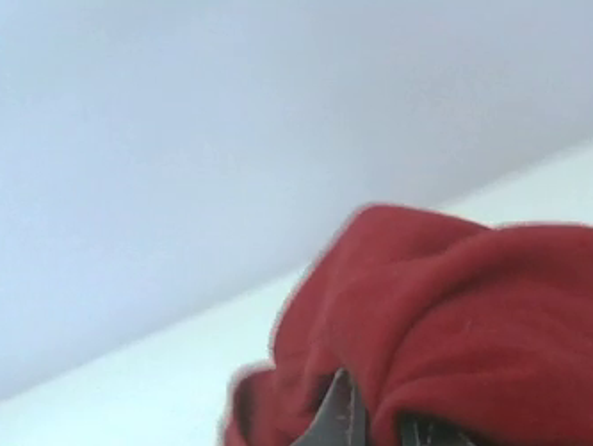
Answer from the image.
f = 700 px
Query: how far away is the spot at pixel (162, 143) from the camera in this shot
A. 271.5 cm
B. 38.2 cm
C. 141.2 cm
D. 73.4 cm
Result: D. 73.4 cm
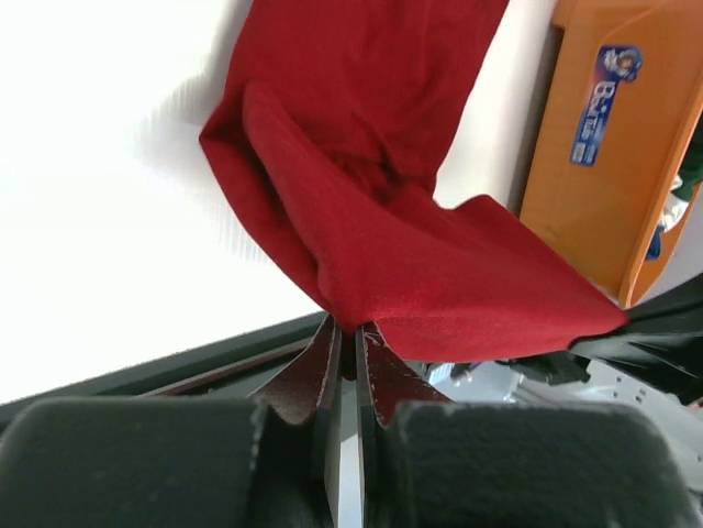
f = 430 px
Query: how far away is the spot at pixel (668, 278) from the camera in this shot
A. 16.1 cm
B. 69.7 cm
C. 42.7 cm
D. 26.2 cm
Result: B. 69.7 cm
